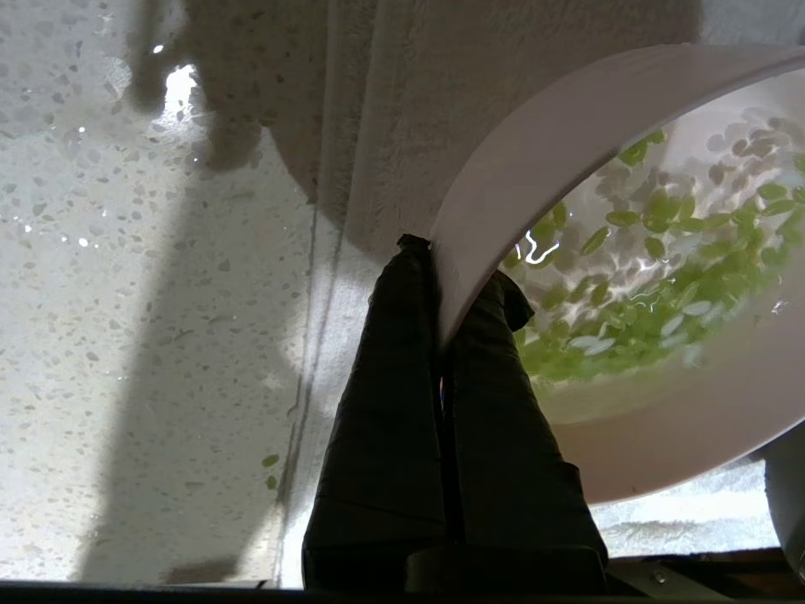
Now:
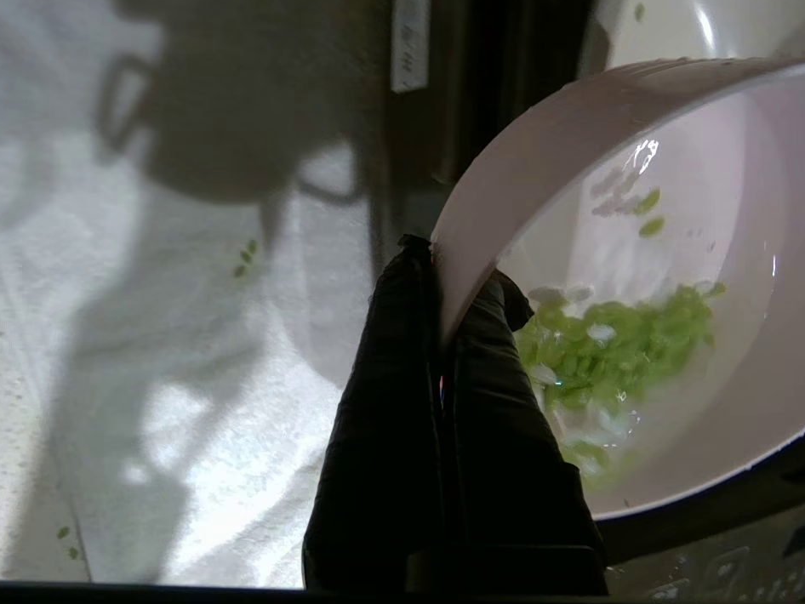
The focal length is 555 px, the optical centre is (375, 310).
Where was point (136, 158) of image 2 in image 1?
out of view
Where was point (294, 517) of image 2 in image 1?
hidden
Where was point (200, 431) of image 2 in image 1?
hidden
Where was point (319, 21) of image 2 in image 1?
out of view
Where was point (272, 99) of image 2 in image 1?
out of view
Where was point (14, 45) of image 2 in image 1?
out of view
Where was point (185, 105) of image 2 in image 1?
out of view
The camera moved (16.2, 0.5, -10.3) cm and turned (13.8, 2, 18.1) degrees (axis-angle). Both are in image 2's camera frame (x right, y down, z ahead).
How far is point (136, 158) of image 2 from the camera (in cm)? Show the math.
Same point in image 1: out of view, so can't triangulate
Depth ≈ 28.2 cm
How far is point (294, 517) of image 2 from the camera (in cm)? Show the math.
Same point in image 1: hidden, so can't triangulate
Depth ≈ 38.2 cm
